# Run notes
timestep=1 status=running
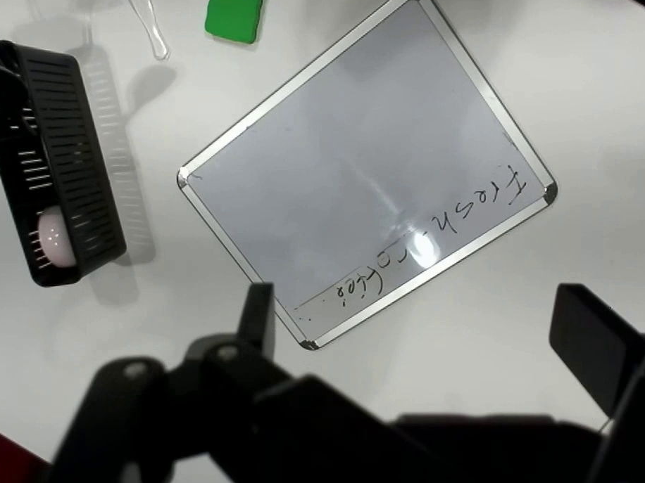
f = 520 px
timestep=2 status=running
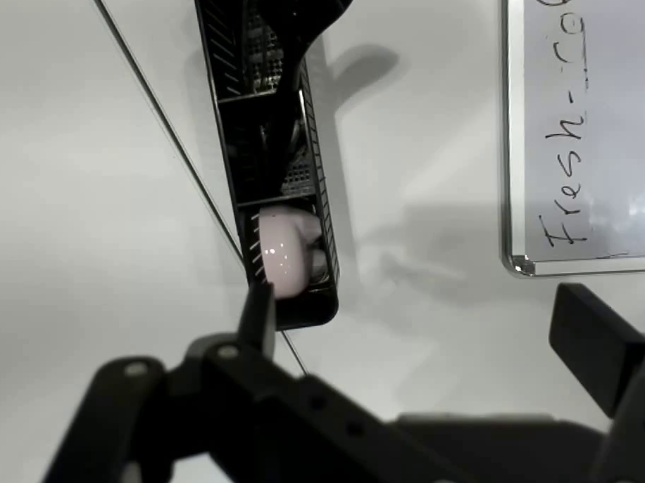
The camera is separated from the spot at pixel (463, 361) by 47.7 cm.
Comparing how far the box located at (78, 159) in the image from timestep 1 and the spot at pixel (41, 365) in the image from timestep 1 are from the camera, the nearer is the box located at (78, 159) in the image from timestep 1.
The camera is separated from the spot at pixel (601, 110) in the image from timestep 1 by 55.7 cm.
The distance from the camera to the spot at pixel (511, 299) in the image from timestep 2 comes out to 46.3 cm.
